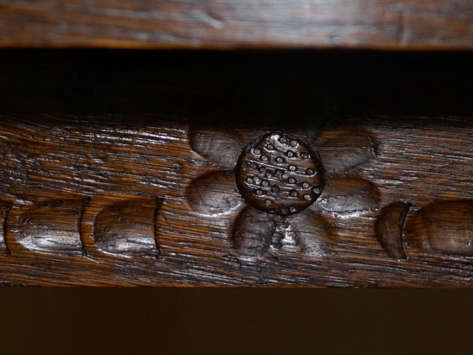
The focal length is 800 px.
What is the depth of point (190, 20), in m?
0.181
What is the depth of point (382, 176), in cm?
23.5
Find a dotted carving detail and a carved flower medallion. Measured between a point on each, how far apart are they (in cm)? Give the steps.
Dotted carving detail: at (279, 174), depth ≈ 23.6 cm
Carved flower medallion: at (281, 185), depth ≈ 23.6 cm
Gap across the image ≈ 0.3 cm
Depth gap = 23.6 - 23.6 = 0.0 cm
Straight-line distance = √(gap across the image² + depth gap²) = √(0.3² + 0.0²) = 0.3 cm
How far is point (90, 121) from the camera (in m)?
0.234
